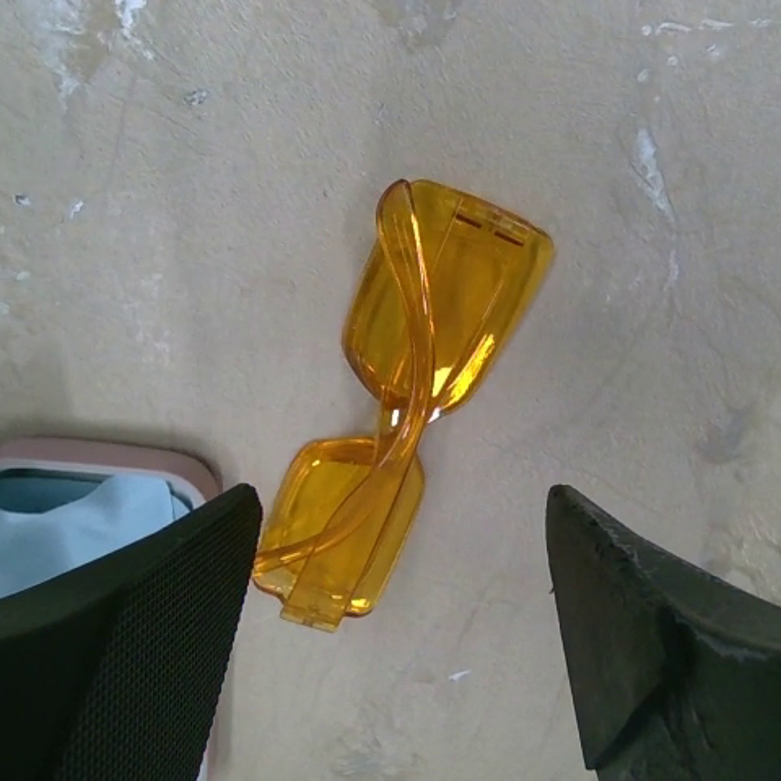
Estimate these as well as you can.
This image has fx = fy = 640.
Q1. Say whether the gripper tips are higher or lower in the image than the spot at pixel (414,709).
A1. In the image, the gripper tips appear higher than the spot at pixel (414,709).

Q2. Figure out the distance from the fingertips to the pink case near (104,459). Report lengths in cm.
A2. Distance is 10.0 centimeters.

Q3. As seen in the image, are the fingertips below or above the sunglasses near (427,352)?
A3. The fingertips appear below the sunglasses near (427,352) in the image.

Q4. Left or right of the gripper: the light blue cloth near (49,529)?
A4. That's left.

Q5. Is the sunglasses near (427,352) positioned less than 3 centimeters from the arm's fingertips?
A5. No.

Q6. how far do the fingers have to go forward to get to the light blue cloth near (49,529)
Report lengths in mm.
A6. Approx. 18 millimeters.

